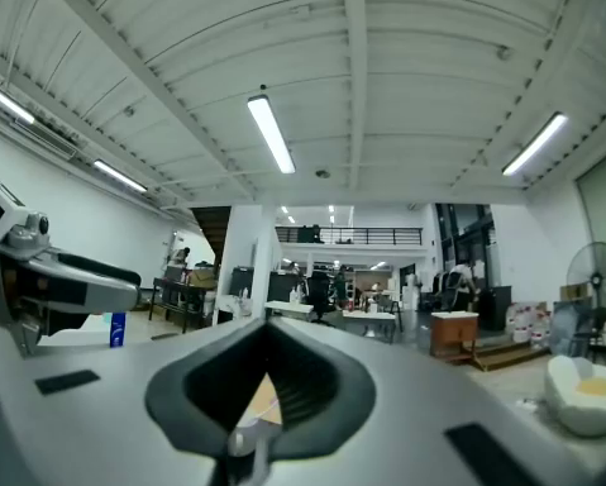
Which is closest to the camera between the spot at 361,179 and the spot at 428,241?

the spot at 361,179

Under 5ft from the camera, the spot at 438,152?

no

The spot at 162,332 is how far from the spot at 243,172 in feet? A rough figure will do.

10ft

